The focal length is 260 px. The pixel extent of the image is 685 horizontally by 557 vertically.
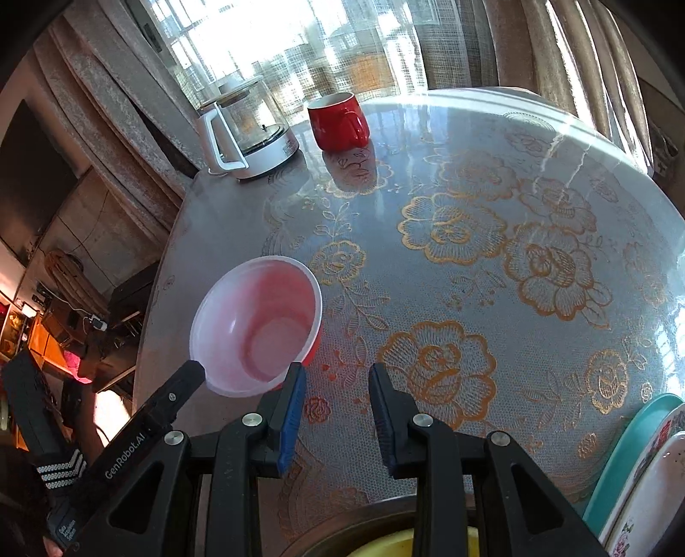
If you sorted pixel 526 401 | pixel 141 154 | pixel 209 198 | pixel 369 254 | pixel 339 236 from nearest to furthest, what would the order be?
1. pixel 526 401
2. pixel 369 254
3. pixel 339 236
4. pixel 209 198
5. pixel 141 154

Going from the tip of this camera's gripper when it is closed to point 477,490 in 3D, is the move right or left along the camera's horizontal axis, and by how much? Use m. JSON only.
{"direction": "right", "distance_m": 0.042}

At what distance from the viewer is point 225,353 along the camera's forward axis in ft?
0.677

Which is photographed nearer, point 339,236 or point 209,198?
point 339,236

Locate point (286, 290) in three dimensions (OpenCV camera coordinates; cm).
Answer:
(-4.0, -0.6, 20.5)

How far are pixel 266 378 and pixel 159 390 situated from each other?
0.093m

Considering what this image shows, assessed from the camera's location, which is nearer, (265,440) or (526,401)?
(265,440)

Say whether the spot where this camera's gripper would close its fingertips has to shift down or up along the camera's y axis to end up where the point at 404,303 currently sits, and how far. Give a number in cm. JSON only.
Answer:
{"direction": "up", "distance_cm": 3.3}

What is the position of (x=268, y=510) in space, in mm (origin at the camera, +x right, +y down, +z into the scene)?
(-52, 158, 144)

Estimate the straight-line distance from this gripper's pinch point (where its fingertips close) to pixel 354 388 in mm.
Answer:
60

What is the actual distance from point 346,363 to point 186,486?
150 millimetres

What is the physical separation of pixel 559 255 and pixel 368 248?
7.55 inches

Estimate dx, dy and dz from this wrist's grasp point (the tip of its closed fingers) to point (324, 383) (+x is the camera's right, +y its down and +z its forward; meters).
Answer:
(-0.011, 0.027, 0.060)

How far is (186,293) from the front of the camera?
0.963ft

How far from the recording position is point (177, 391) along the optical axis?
13.5cm

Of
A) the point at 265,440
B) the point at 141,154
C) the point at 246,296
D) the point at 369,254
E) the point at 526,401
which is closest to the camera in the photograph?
the point at 265,440

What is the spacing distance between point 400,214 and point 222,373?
0.738 feet

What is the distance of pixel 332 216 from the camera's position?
28.5 cm

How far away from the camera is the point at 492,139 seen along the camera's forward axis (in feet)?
0.979

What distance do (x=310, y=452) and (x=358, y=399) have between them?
0.053 m

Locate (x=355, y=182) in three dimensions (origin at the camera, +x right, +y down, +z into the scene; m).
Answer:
(0.023, -0.146, 0.308)

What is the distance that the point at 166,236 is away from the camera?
931 millimetres

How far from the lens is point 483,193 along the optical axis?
24.4cm

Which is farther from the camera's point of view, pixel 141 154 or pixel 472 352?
pixel 141 154

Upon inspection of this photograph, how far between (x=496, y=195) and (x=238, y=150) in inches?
14.56

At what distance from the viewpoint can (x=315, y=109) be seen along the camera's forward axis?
1.020ft

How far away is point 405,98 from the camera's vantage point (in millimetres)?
458
